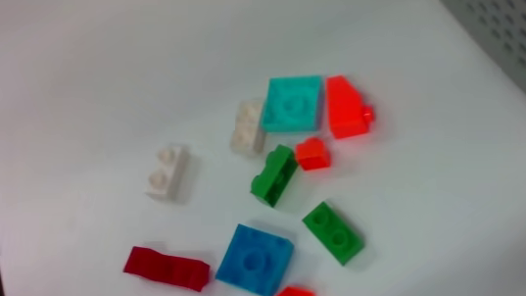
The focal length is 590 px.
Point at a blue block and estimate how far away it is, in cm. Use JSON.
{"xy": [256, 261], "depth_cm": 30.5}
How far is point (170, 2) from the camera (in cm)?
41.2
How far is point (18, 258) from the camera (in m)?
0.363
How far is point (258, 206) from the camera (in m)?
0.329
